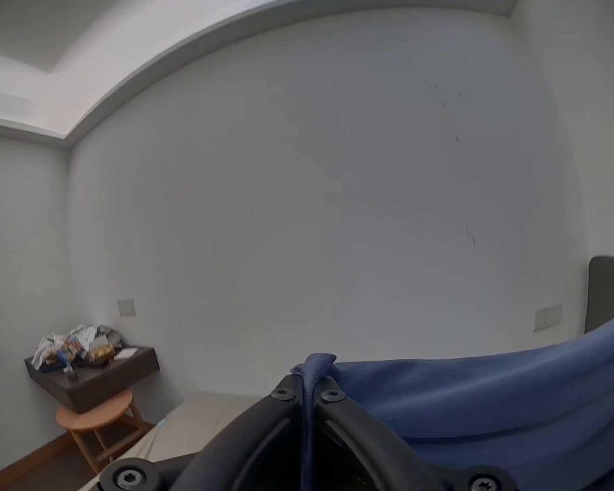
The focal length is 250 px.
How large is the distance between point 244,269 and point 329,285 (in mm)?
370

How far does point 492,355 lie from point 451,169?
789 mm

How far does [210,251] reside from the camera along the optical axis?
109.2 centimetres

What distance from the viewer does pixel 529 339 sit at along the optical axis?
75.8 centimetres

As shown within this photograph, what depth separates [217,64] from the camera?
1.097 meters

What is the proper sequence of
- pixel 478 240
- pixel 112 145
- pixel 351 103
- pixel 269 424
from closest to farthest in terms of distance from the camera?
pixel 269 424
pixel 478 240
pixel 351 103
pixel 112 145

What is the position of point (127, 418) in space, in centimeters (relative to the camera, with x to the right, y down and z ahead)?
(-93.0, 85.2, 86.3)

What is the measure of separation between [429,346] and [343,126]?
0.950 metres

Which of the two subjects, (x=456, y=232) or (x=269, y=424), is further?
(x=456, y=232)

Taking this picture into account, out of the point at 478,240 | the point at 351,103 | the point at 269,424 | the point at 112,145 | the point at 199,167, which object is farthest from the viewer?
the point at 112,145

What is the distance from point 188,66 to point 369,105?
107.0 centimetres

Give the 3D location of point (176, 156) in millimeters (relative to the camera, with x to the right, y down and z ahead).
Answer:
(-665, -463, 1141)

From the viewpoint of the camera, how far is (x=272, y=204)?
3.350 feet

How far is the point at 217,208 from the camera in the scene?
3.549ft

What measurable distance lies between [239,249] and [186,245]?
29.2cm

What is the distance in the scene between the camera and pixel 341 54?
0.952 meters

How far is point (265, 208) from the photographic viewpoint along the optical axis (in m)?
1.028

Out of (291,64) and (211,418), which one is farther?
(291,64)

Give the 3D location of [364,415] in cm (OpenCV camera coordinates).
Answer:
(1.8, 5.3, 6.5)

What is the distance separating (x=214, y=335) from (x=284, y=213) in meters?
0.661

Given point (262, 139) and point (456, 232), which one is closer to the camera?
point (456, 232)

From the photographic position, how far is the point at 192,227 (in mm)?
1115

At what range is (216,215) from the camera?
1082mm
